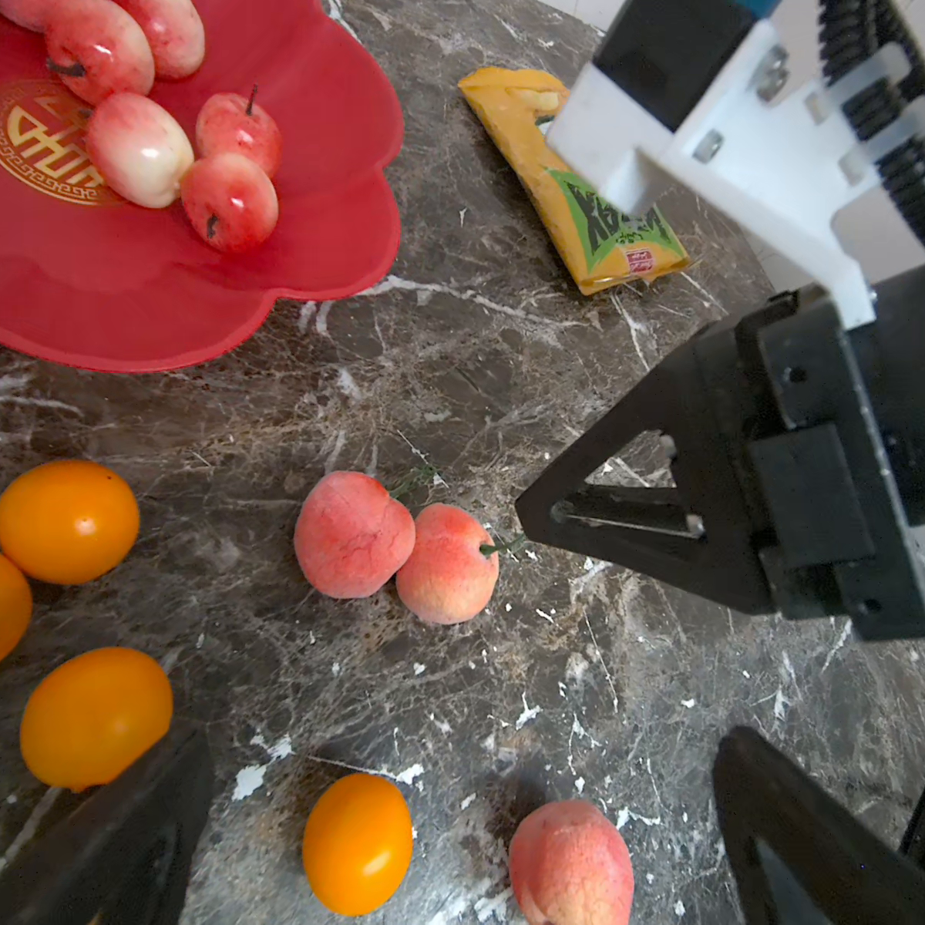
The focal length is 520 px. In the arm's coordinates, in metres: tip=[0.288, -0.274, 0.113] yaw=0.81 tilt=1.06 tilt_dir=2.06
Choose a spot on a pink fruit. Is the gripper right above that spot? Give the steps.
Pink fruit: at (568, 849)
Where the gripper would land: (305, 760)
Gap right in the picture ≈ 0.082 m
Gap up in the picture ≈ -0.024 m
Picture right, in the arm's axes = (cos(yaw), sin(yaw)) = (cos(0.81), sin(0.81)) = (0.689, 0.724)
Picture up, in the arm's axes = (-sin(yaw), cos(yaw)) = (-0.724, 0.689)
Move = gap right × picture right + gap up × picture up = 0.082 × (0.689, 0.724) + (-0.024) × (-0.724, 0.689) = (0.074, 0.043) m
Goal = tip + move = (0.288, -0.274) + (0.074, 0.043) = (0.362, -0.231) m
Length of the move = √(0.074² + 0.043²) = 0.086 m
Lined up (within 0.02 m)? 0.086 ≥ 0.02, so no
